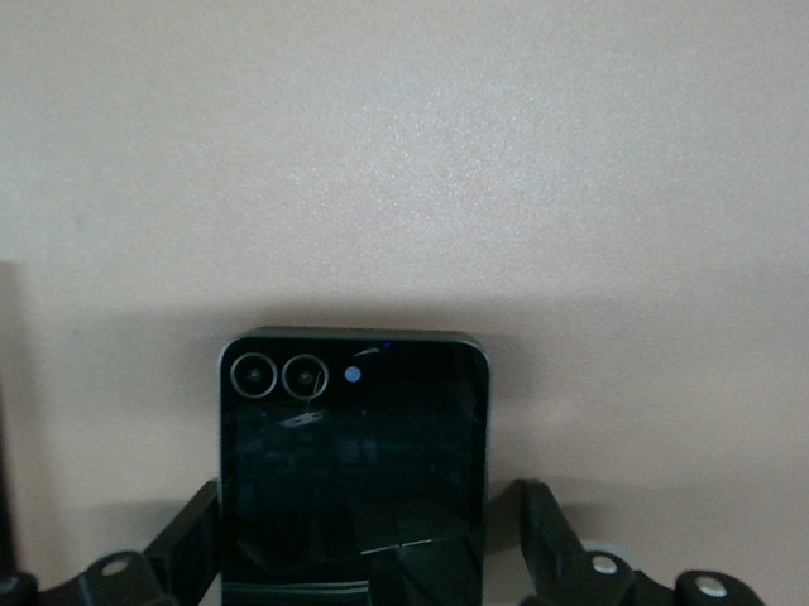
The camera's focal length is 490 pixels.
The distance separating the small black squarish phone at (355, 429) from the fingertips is 0.049 meters.
